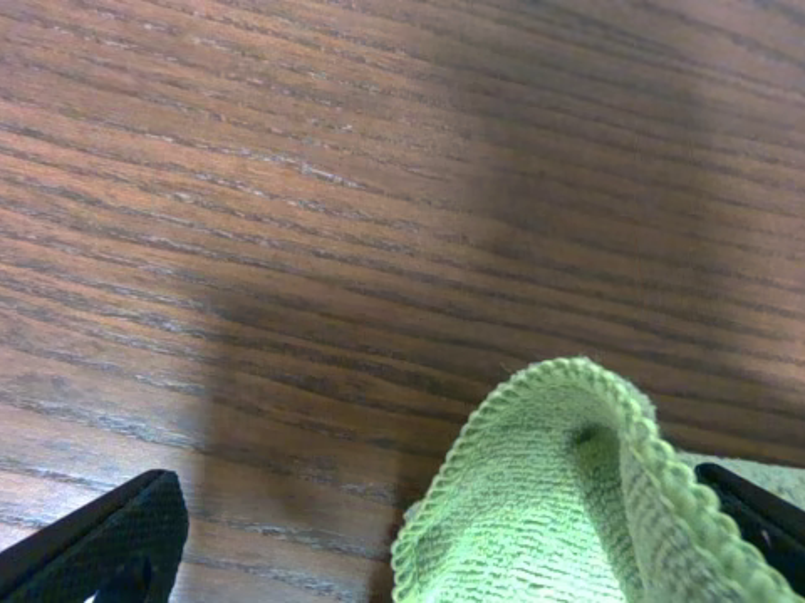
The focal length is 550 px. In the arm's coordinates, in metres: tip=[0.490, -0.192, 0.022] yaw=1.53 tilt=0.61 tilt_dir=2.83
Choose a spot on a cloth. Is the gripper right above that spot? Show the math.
Cloth: at (566, 513)
Spot straight below the gripper: (395, 466)
Offset right in the image ≈ 0.039 m
Offset up in the image ≈ -0.010 m
Image right, in the arm's axes = (cos(yaw), sin(yaw)) = (cos(1.53), sin(1.53)) = (0.041, 0.999)
Image up, in the arm's axes = (-sin(yaw), cos(yaw)) = (-0.999, 0.041)
Move = offset right · image right + offset up · image up = 0.039 · (0.041, 0.999) + (-0.010) · (-0.999, 0.041) = (0.012, 0.039) m
Target = tip + move = (0.490, -0.192) + (0.012, 0.039) = (0.502, -0.153) m
Distance to move = √(0.012² + 0.039²) = 0.041 m
Lined up (within 0.02 m)? 0.041 ≥ 0.02, so no
